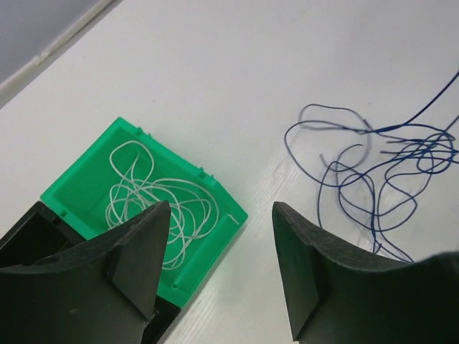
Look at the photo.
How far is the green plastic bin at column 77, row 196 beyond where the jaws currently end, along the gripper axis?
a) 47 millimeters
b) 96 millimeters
b

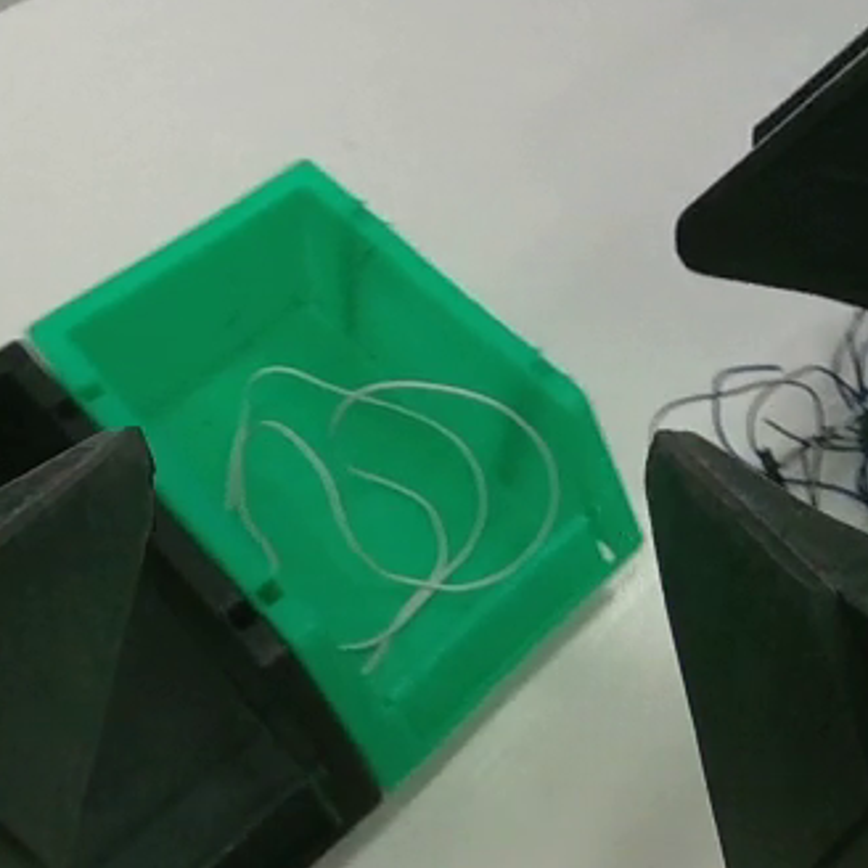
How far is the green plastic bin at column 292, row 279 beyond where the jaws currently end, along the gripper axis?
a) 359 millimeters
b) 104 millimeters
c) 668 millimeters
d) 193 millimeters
d

